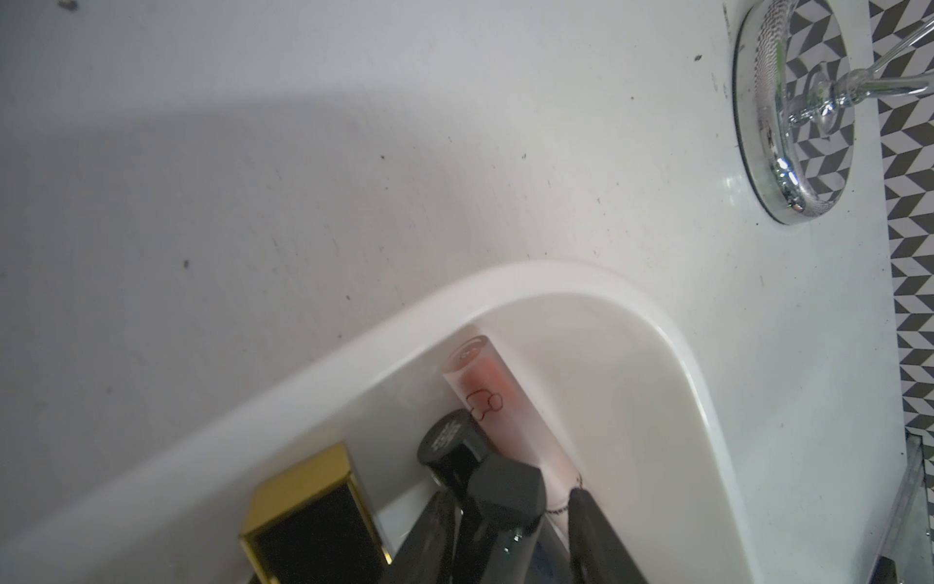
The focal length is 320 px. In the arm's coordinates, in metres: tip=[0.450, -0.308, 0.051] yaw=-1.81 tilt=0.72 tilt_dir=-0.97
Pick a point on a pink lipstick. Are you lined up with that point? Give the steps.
Pink lipstick: pixel (485, 399)
Going straight down, the gripper lands at: (496, 499)
Error right in the picture ≈ 0.000 m
Error up in the picture ≈ 0.026 m
Picture right, in the arm's axes = (cos(yaw), sin(yaw)) = (cos(-1.81), sin(-1.81)) = (-0.237, -0.972)
Picture up, in the arm's axes = (-sin(yaw), cos(yaw)) = (0.972, -0.237)
Move = error right × picture right + error up × picture up = 0.000 × (-0.237, -0.972) + 0.026 × (0.972, -0.237) = (0.025, -0.006) m
New position = tip + move = (0.450, -0.308) + (0.025, -0.006) = (0.475, -0.314) m
Distance to move = √(0.025² + (-0.006)²) = 0.026 m
Lined up (within 0.02 m)? 0.026 ≥ 0.02, so no
